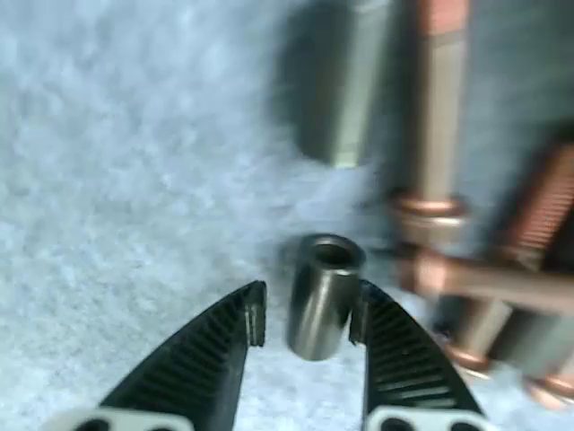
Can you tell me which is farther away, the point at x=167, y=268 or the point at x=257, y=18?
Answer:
point at x=167, y=268
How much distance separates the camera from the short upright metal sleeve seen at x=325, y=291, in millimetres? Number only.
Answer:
108
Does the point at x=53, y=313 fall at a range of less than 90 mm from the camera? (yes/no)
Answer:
no
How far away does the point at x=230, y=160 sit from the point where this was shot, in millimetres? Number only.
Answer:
108
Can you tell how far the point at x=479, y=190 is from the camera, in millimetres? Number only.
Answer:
106
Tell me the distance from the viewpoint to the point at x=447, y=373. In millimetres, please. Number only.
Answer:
87
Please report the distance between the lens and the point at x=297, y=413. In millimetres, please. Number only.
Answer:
157
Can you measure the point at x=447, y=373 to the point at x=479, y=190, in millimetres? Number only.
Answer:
47
